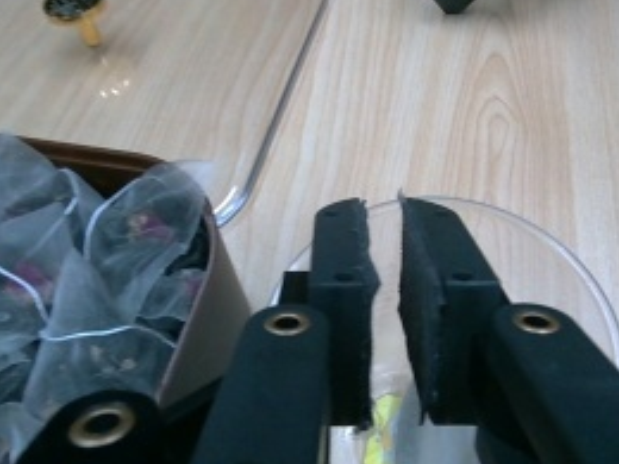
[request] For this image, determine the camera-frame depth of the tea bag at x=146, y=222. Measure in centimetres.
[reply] about 16.1 cm
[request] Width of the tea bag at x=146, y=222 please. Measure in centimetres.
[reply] about 3.9 cm
